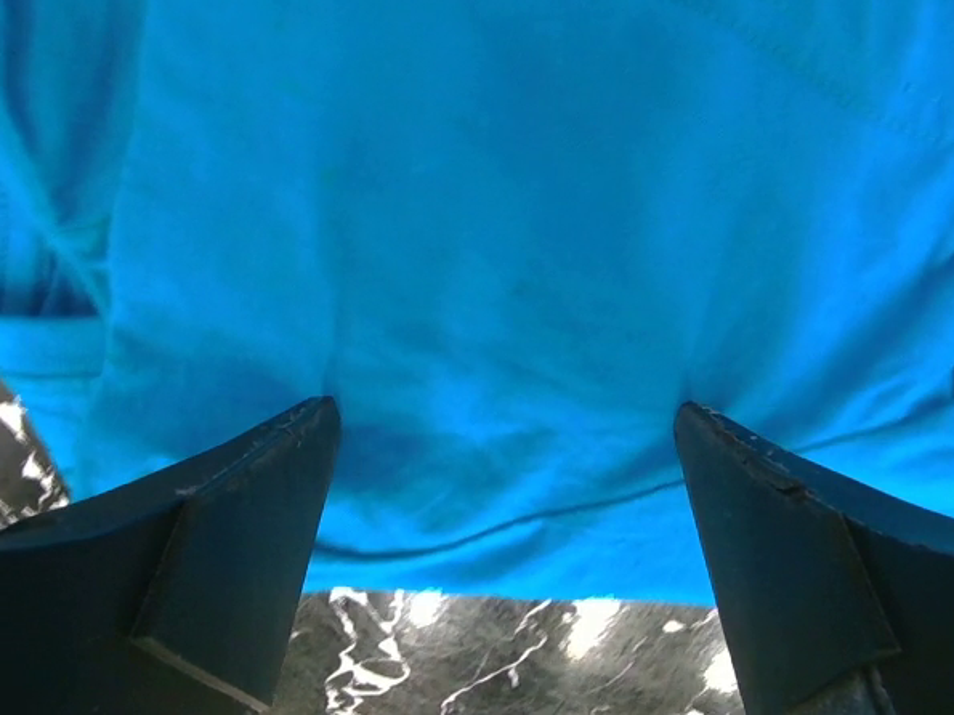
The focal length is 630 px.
Moving straight along its axis, the tool tip reaches the level of the blue cloth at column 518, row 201 after 22 millimeters.
